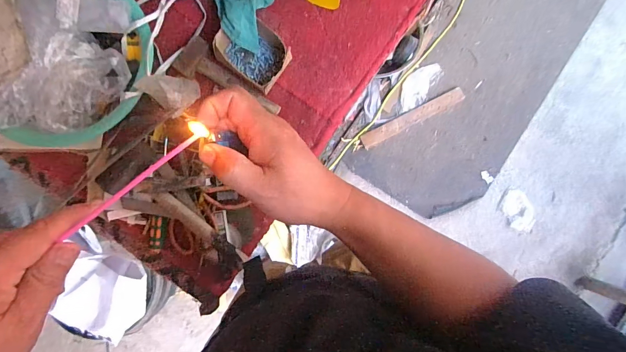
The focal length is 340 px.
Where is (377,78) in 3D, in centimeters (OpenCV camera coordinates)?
(29.0, -43.7, 153.5)

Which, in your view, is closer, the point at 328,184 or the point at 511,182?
the point at 328,184

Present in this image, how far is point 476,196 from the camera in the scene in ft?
5.09

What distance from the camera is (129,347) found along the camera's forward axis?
150.5 cm

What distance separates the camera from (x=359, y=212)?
32.2 centimetres

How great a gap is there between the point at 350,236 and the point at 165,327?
148.9 cm

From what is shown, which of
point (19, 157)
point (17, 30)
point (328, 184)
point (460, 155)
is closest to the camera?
point (328, 184)

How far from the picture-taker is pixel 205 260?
26.12 inches

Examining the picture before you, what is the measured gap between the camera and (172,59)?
0.68 metres

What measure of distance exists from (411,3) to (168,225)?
2.177 ft

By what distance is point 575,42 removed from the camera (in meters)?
1.67

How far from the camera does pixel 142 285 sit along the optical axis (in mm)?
1018

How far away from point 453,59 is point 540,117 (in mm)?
506

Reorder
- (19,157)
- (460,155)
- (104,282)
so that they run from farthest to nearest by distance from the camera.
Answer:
(460,155), (104,282), (19,157)

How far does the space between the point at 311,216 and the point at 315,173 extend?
40mm

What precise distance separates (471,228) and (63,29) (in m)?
1.58

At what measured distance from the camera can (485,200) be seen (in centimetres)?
155.2

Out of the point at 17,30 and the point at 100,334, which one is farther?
the point at 100,334

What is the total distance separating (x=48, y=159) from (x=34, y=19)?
0.847 ft

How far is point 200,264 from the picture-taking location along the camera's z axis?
2.184 ft

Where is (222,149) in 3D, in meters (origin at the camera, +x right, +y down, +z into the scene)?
(-0.074, -0.022, 0.282)

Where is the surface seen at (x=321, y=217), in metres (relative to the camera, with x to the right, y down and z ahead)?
(0.008, 0.039, 0.317)
